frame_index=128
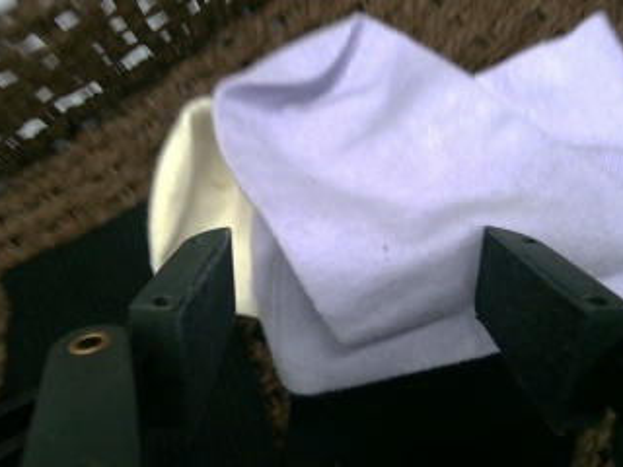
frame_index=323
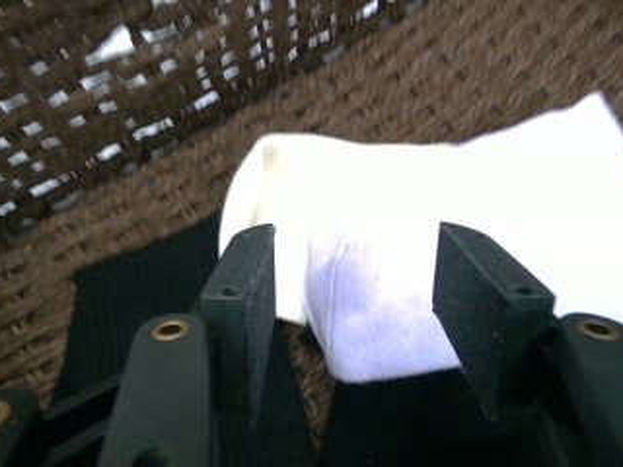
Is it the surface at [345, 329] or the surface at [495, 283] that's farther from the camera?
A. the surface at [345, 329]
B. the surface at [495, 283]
A. the surface at [345, 329]
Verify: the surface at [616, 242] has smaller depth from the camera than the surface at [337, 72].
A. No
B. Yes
B. Yes
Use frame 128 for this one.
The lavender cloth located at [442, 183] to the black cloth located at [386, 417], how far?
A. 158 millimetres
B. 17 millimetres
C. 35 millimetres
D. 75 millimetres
D. 75 millimetres
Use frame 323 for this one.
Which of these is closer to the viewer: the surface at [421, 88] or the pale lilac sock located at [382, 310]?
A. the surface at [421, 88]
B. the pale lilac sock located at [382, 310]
B. the pale lilac sock located at [382, 310]
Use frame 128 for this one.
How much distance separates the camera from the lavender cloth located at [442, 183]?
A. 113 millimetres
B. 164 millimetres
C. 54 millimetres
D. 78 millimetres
A. 113 millimetres
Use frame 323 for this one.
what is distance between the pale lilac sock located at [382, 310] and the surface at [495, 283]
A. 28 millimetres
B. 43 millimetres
B. 43 millimetres
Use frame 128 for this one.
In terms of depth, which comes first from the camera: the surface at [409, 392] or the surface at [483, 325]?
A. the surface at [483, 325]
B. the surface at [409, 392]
A. the surface at [483, 325]
